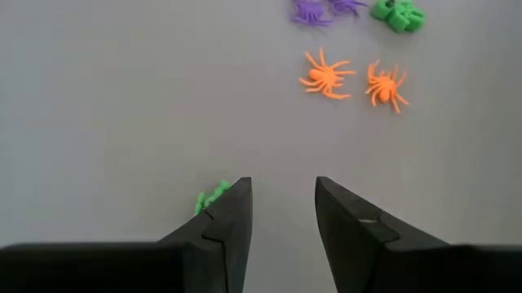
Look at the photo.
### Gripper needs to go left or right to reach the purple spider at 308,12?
right

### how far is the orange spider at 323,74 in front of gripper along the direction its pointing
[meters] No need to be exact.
about 0.07 meters

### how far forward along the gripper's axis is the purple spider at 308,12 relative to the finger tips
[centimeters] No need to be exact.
about 10 centimeters

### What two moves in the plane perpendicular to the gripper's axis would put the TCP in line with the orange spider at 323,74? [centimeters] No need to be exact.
right: 3 centimeters, then up: 4 centimeters

